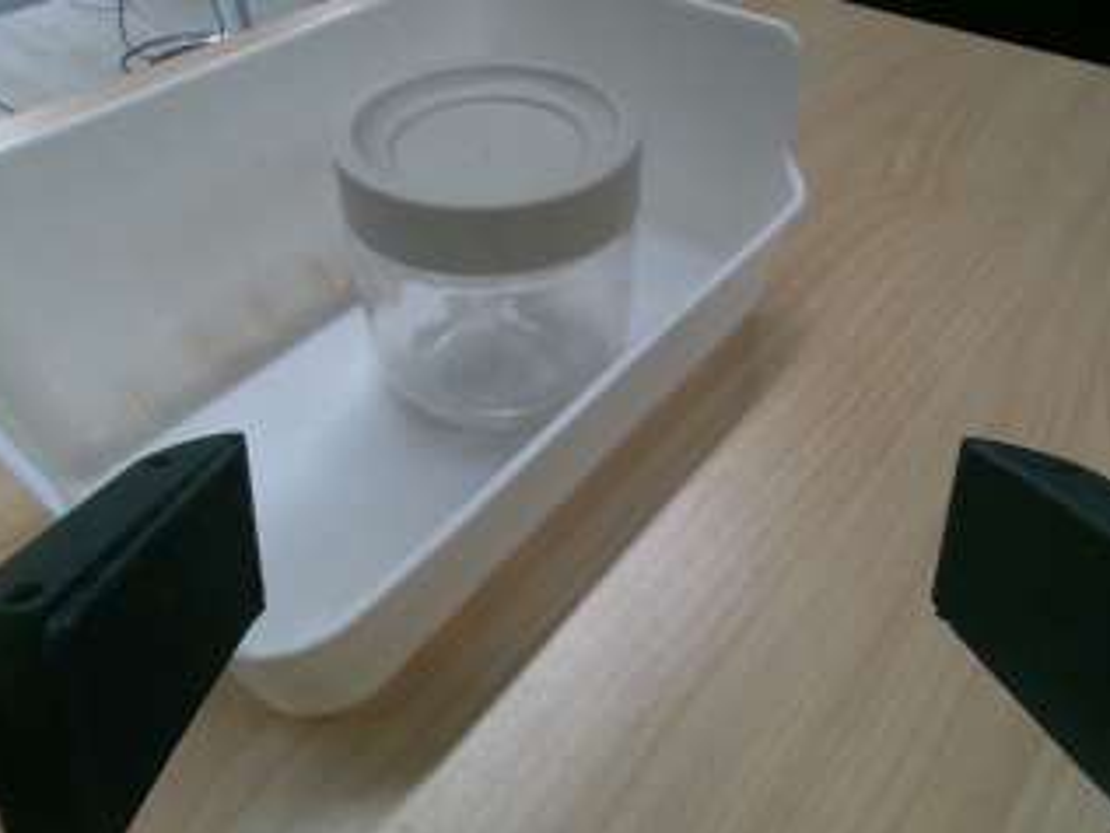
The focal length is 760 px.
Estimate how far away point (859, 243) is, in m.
0.31
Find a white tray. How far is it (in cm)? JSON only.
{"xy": [96, 278], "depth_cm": 21.6}
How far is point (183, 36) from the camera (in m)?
1.98
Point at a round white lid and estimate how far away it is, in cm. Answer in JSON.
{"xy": [488, 148], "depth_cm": 19.6}
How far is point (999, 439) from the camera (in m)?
0.24
